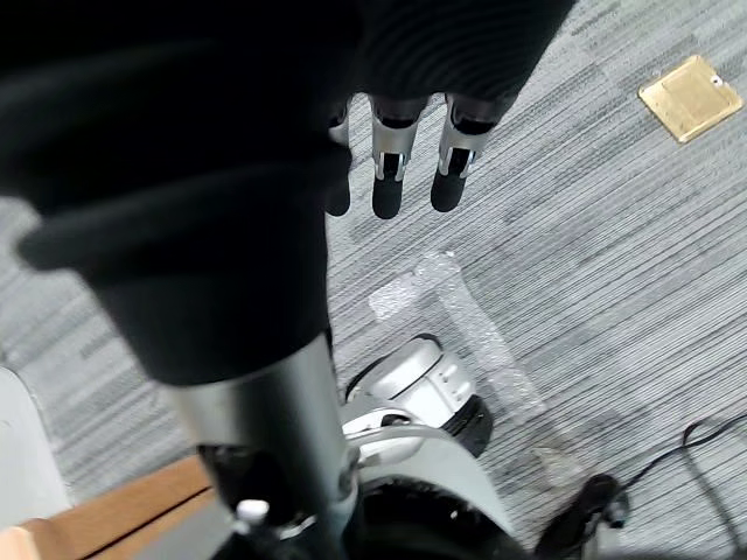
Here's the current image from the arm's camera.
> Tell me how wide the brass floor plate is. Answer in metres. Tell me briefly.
Just about 0.128 m.
